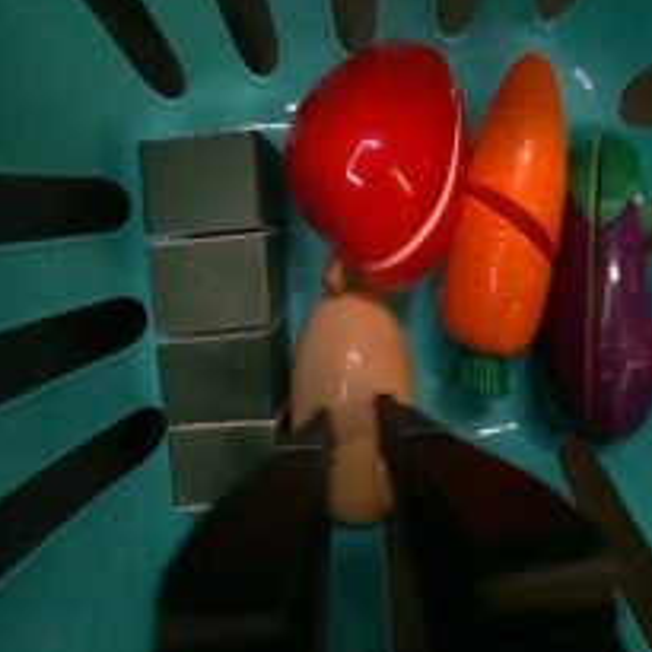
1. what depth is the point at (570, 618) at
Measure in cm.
6.8 cm, roughly.
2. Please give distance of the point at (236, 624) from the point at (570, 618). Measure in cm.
Around 4.7 cm.
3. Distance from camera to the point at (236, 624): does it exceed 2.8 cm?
Yes.
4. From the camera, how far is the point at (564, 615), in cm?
Roughly 6.8 cm from the viewpoint.
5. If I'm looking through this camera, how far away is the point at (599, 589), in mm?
Somewhere near 69 mm.
